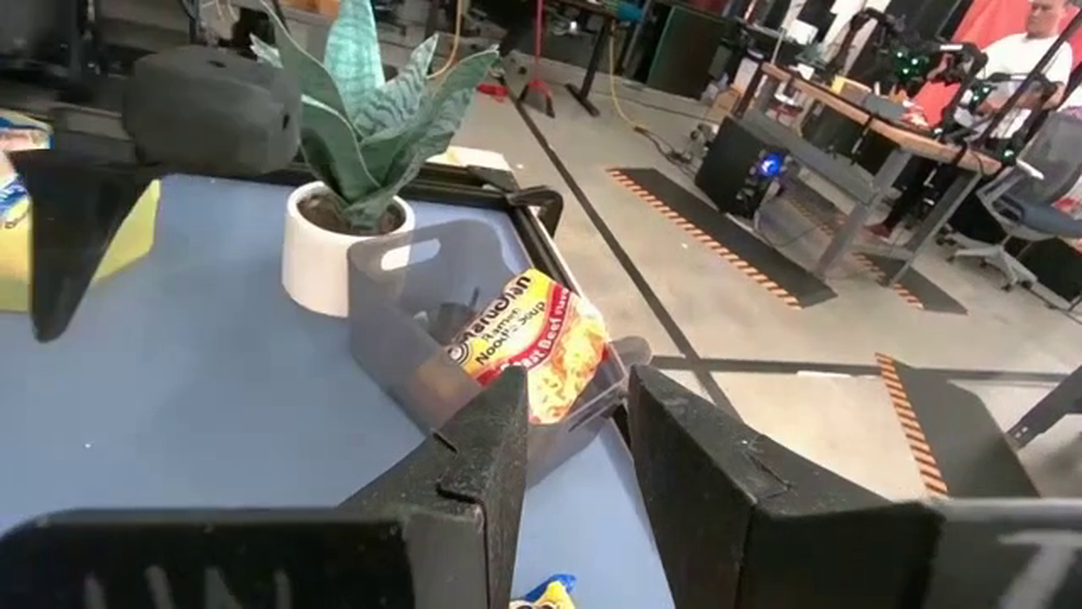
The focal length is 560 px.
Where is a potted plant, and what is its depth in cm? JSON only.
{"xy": [377, 126], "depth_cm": 37.8}
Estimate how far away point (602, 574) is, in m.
0.33
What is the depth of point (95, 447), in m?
0.30
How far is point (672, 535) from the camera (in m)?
0.08
